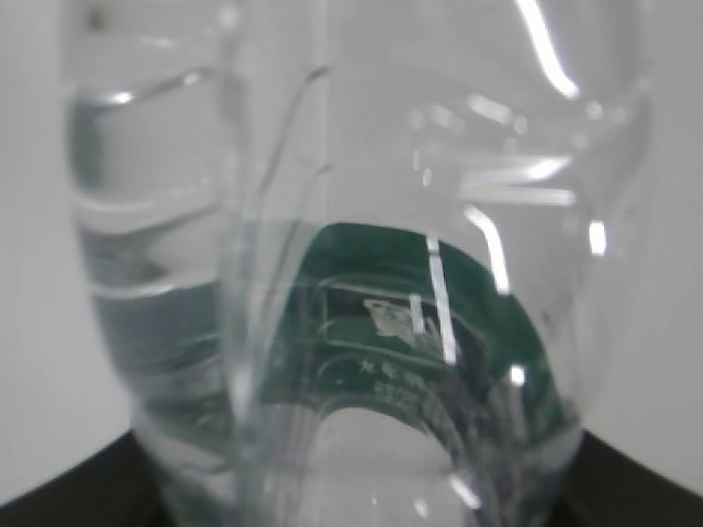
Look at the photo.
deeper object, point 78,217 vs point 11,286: Point 78,217
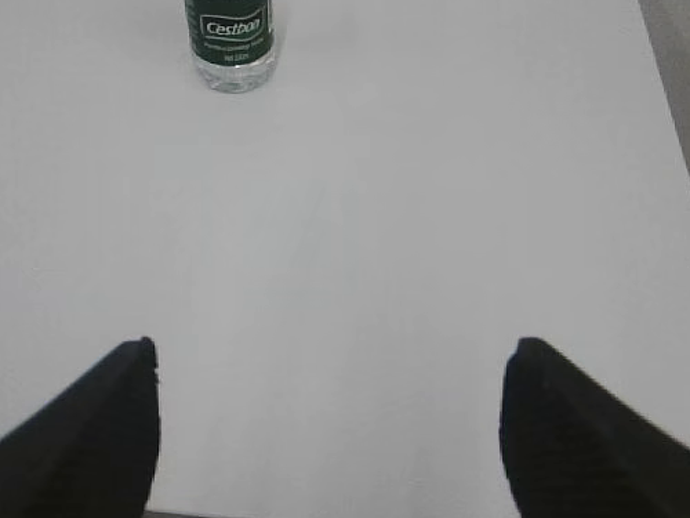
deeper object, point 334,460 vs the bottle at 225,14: The bottle at 225,14
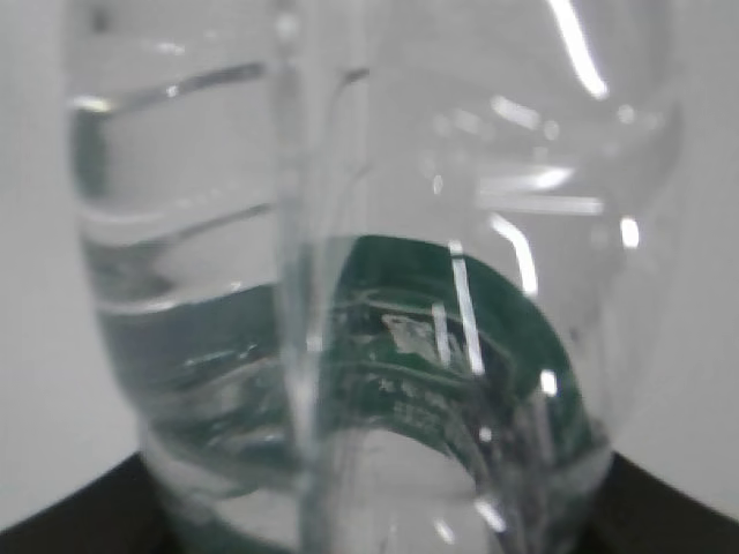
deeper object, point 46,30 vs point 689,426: Point 46,30
